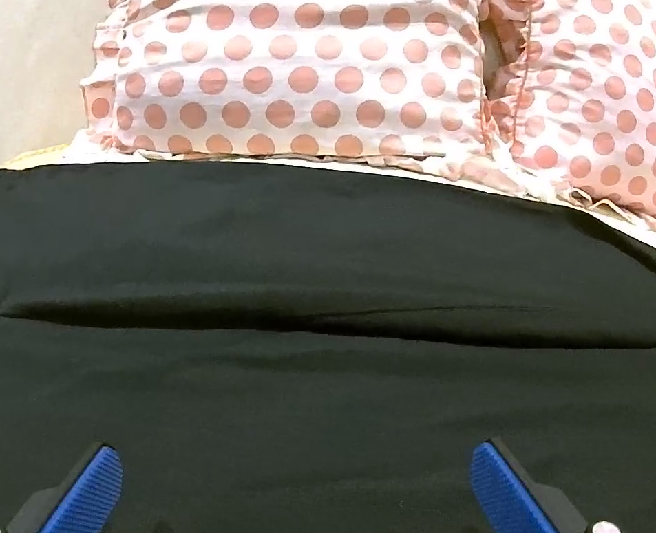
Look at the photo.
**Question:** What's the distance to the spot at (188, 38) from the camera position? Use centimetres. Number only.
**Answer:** 36.6

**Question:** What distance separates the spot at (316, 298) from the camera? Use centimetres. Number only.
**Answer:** 20.1

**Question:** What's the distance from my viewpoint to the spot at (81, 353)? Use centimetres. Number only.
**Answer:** 17.3

